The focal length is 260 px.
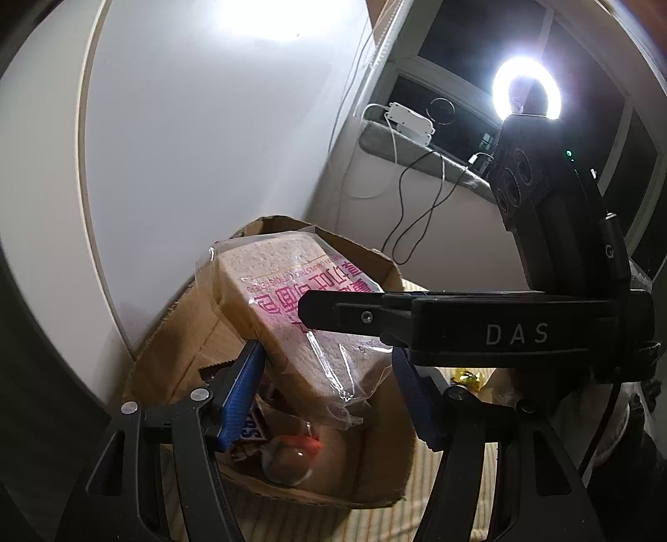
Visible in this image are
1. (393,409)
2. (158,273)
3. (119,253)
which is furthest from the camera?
(393,409)

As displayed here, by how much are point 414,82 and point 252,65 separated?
1321 millimetres

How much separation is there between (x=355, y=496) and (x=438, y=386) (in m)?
0.132

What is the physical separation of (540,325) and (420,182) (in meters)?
0.608

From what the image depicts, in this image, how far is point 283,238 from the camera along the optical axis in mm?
157

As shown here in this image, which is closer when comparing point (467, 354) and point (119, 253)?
point (467, 354)

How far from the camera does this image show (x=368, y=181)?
24.17 inches

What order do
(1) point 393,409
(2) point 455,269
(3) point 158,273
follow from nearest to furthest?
(3) point 158,273
(1) point 393,409
(2) point 455,269

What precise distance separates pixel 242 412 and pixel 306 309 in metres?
0.053

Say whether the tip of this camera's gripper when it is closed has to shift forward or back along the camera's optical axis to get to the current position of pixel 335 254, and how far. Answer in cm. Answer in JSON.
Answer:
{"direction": "forward", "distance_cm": 3.2}

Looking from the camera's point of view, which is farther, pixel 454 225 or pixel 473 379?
pixel 454 225

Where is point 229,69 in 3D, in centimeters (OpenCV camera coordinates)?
(-5.5, -11.6, 10.0)

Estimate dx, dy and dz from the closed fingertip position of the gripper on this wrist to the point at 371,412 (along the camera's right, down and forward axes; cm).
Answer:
(3.6, 7.5, 5.5)

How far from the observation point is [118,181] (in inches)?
2.86

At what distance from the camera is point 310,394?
0.342ft

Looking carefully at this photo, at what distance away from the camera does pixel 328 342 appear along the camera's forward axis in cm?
11.9

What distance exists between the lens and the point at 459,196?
1.877 ft

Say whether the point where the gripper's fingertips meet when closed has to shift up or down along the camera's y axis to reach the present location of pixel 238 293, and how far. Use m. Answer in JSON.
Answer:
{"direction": "up", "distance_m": 0.027}

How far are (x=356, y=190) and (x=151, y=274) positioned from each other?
1.912 ft

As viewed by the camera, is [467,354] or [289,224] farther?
[289,224]

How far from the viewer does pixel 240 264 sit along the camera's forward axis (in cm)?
13.1

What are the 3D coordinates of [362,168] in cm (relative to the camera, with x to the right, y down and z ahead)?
(8.5, -27.0, 59.7)

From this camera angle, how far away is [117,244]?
8.7 cm

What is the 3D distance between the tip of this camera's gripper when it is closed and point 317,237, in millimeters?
71

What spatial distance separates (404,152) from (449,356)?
60.4cm

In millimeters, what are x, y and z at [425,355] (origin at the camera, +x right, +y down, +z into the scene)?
(27, 22, 65)

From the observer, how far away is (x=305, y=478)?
136 millimetres
